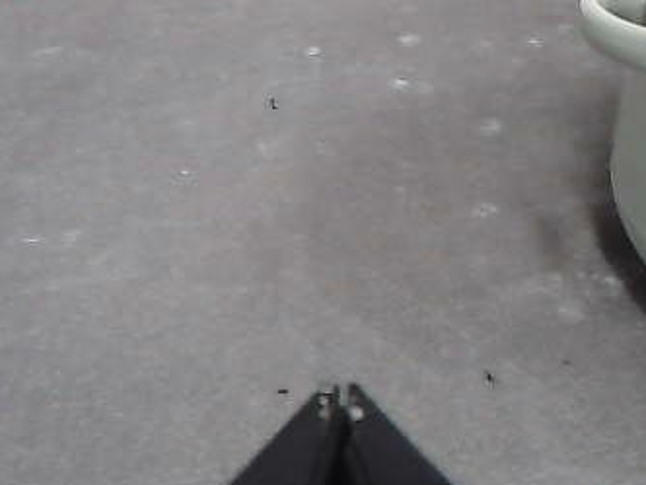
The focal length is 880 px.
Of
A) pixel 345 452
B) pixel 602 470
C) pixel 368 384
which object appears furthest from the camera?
pixel 368 384

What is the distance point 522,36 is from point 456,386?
0.33 m

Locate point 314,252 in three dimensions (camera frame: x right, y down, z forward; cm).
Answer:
(-0.4, 0.4, 38.7)

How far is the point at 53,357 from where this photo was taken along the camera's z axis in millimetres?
342

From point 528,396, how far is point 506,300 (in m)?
0.05

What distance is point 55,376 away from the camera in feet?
1.09

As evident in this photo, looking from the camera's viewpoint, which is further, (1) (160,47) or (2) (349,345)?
(1) (160,47)

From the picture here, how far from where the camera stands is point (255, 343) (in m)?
0.34

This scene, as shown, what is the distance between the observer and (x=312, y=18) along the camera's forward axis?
642mm

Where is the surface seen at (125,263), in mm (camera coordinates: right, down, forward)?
(-87, 9, 392)

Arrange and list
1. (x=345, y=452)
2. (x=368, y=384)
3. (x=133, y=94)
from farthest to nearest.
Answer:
(x=133, y=94)
(x=368, y=384)
(x=345, y=452)

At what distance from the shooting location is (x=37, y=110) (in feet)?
1.79

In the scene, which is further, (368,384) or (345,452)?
(368,384)

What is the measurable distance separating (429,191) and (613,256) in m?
0.10

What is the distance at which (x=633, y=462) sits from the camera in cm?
27.2

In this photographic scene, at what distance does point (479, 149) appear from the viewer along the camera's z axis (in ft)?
1.49

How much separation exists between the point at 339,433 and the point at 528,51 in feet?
1.57

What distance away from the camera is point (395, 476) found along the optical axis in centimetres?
9.9

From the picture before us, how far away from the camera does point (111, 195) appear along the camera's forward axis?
446 millimetres

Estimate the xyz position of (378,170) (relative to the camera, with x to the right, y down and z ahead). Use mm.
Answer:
(28, -36, 443)

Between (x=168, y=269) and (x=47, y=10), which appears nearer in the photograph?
(x=168, y=269)

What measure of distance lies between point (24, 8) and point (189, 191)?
0.37 m
